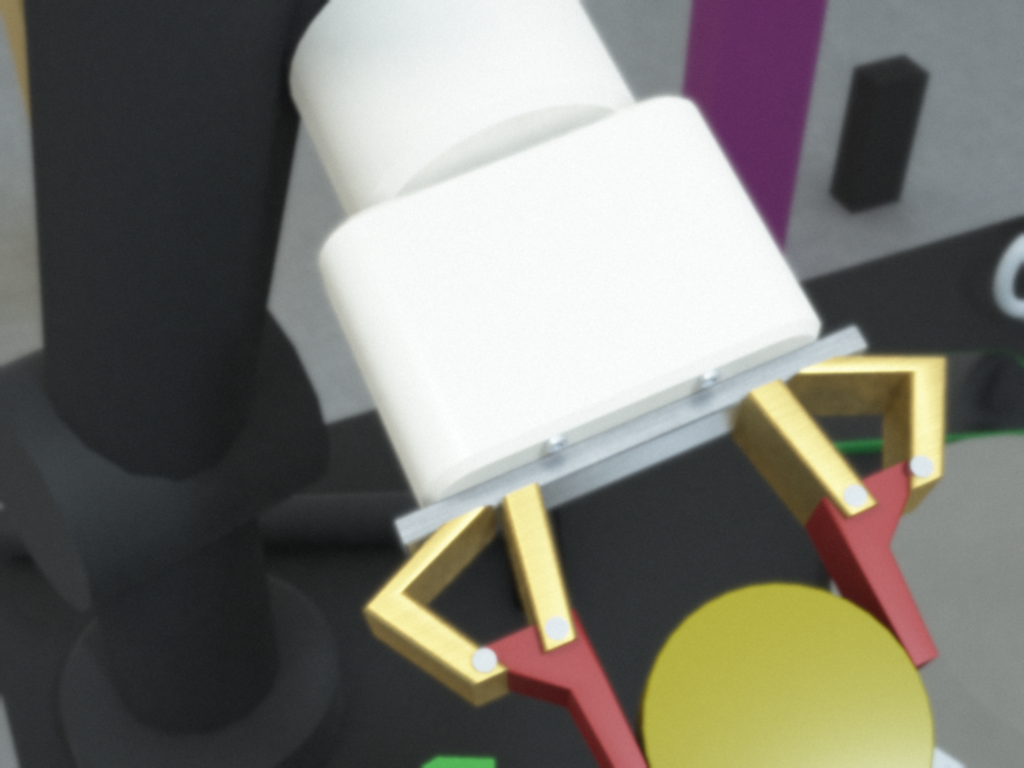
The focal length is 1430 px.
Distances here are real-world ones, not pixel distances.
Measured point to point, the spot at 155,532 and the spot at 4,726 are 1102 millimetres apart.
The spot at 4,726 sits 1465 millimetres from the camera.
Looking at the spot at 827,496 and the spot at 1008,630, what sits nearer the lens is the spot at 827,496.
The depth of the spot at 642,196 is 298 millimetres.
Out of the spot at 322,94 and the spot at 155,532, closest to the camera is the spot at 322,94.
